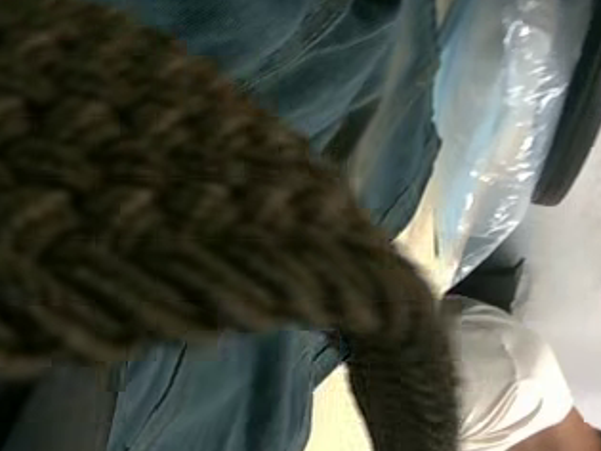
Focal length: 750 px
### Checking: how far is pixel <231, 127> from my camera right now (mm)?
71 mm

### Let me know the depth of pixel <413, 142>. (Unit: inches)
15.5 in

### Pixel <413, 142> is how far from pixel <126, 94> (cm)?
33.7 cm

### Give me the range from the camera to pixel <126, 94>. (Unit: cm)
6.8 cm

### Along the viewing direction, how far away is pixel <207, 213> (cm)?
6.5 cm

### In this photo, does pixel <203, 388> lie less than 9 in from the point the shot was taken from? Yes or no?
No

